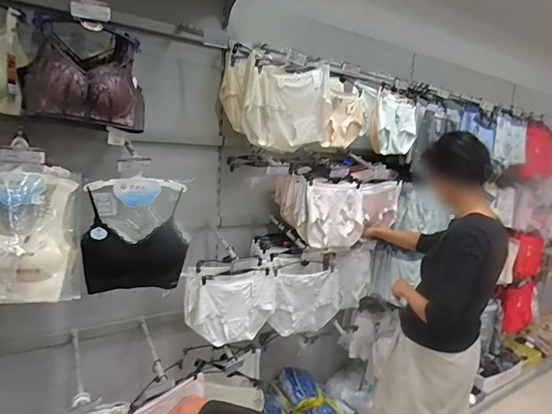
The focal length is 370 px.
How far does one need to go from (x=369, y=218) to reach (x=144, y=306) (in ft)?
3.599

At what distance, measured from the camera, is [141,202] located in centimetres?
117.9

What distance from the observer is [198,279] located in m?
1.407

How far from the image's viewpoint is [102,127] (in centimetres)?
107.8

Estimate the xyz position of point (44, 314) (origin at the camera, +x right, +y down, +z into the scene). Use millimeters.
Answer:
(-837, 390, 1347)

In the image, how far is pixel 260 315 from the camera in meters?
1.500

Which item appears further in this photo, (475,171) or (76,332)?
(76,332)

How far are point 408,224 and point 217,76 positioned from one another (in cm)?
118.7

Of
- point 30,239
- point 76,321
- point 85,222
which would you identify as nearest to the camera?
point 30,239

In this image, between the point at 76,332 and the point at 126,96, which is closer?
the point at 126,96

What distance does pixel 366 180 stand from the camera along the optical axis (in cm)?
173.4

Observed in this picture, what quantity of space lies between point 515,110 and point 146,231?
7.803 ft

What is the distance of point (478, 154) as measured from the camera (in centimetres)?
125.4

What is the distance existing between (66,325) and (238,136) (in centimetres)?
99.8

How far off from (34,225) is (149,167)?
0.346m

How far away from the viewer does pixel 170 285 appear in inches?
47.89

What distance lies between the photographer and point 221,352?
155.5cm

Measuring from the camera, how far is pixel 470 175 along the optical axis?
1.286 metres

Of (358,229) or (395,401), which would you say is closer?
(395,401)

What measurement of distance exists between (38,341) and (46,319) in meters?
0.080

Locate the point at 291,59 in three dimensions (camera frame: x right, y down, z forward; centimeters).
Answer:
(5.8, -54.4, 136.9)

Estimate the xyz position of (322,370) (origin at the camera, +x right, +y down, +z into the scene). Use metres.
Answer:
(0.271, 0.959, 2.178)

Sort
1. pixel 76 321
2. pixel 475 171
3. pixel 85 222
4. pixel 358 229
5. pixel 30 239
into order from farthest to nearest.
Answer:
pixel 358 229, pixel 76 321, pixel 475 171, pixel 85 222, pixel 30 239
